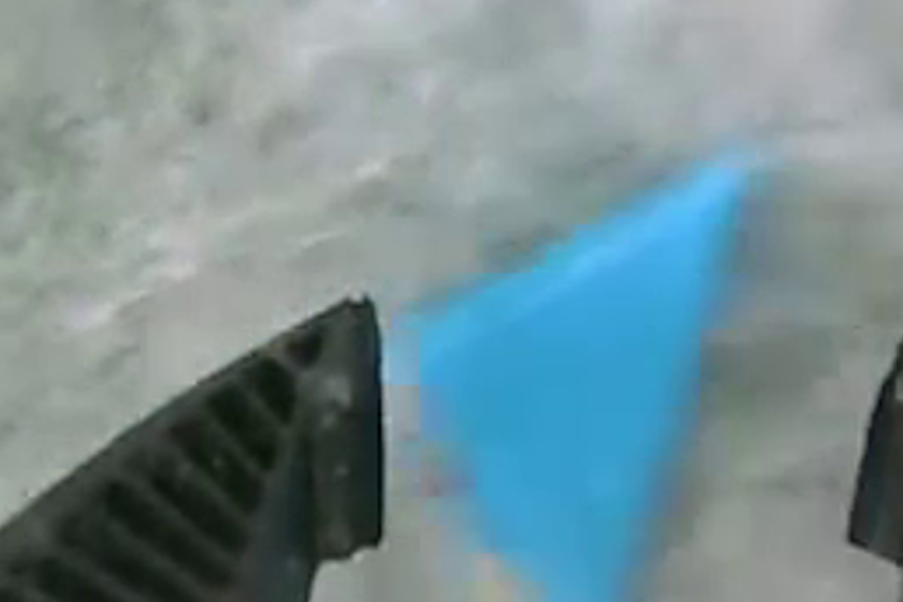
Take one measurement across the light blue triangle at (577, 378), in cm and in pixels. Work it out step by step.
Real size ≈ 2.8 cm
Opposite edges: (405, 326), (693, 414)
Size in pixels = √((693 − 405)² + (414 − 326)²) = 301 px
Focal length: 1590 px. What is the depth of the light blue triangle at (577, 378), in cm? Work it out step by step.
Distance from the camera = focal length × real size ÷ size in pixels = 1590 × 2.8 ÷ 301 = 14.8 cm
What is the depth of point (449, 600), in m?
0.151
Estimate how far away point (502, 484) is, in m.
0.147
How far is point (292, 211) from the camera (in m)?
0.141
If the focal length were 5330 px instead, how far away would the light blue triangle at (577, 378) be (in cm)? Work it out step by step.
Distance from the camera = focal length × real size ÷ size in pixels = 5330 × 2.8 ÷ 301 = 49.6 cm
